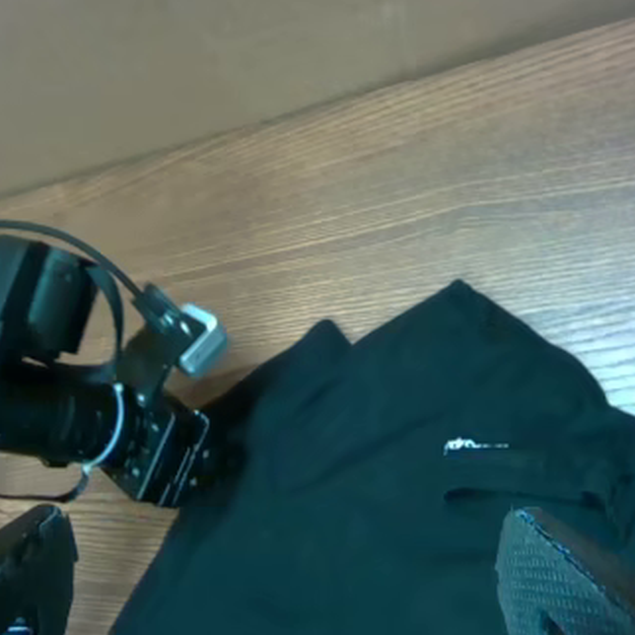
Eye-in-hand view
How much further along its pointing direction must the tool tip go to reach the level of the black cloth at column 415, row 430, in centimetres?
32.1
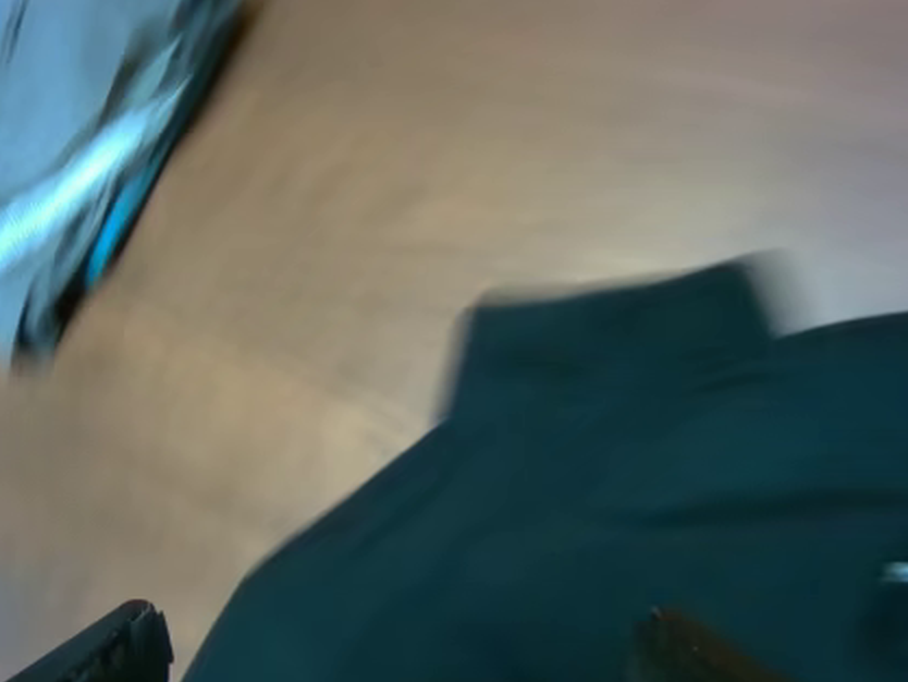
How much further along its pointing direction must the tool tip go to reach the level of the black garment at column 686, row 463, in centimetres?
21.0
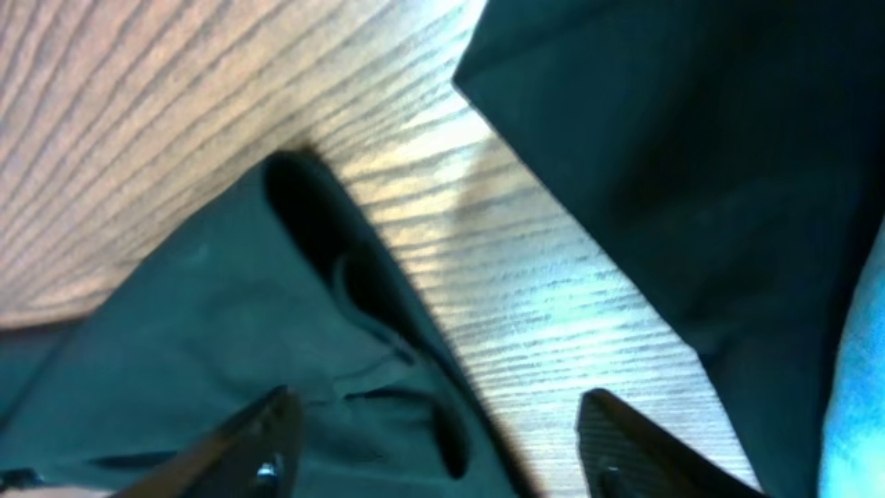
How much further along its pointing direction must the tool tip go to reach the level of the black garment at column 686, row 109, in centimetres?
3.3
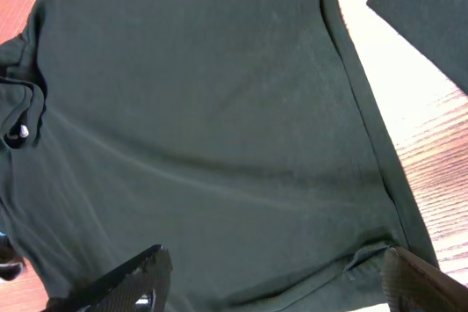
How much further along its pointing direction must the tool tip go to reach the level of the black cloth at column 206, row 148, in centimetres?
18.5
